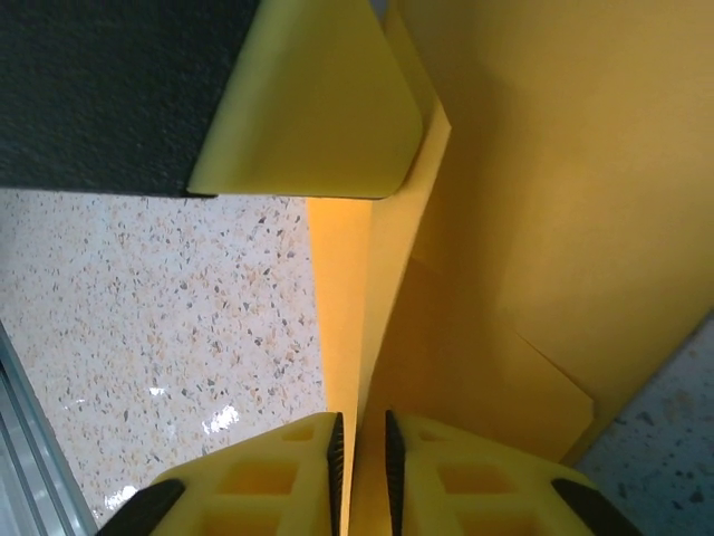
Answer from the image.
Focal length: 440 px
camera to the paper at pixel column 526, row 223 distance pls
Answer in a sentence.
The depth is 87 mm.
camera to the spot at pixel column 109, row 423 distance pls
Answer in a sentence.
The depth is 199 mm.
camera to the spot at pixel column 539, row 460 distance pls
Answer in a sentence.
The depth is 68 mm.
